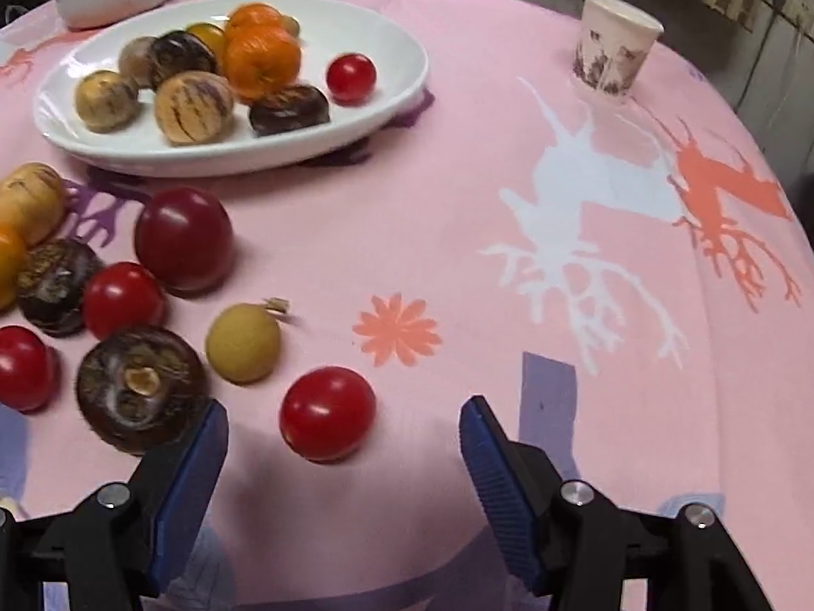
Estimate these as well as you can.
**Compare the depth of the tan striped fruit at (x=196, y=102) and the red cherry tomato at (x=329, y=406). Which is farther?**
The tan striped fruit

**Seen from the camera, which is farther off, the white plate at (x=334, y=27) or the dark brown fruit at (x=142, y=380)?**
The white plate

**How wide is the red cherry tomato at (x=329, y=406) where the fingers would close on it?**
2.7cm

